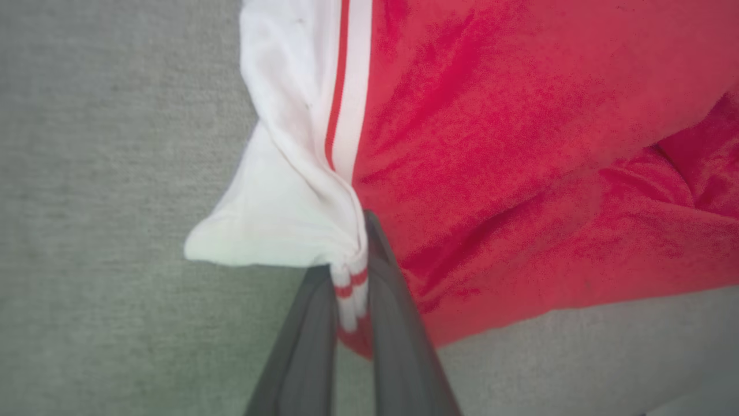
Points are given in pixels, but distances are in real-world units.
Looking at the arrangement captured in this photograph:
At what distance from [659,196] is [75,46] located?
0.923 feet

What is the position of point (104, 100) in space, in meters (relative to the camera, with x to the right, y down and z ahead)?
(-0.099, -0.037, 0.102)

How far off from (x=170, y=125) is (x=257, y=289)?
0.071 metres

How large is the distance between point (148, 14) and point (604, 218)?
230 mm

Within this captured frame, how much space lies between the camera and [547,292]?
13.0cm

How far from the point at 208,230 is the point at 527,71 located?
0.158 m

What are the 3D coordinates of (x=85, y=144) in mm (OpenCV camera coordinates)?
(-102, -20, 98)

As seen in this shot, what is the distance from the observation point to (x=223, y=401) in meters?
0.099

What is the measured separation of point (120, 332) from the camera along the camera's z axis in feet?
0.306

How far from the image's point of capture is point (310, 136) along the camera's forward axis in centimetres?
10.9

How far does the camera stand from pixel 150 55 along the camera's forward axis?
4.28 inches

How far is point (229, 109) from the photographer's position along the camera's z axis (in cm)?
11.1

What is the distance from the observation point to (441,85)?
0.127 m

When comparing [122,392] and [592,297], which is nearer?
[122,392]

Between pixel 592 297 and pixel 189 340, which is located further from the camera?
pixel 592 297

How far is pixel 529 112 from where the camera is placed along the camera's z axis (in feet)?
0.431

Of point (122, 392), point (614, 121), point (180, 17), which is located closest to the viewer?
point (122, 392)

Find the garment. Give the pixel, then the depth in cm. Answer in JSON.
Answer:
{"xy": [519, 144], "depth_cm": 12.9}
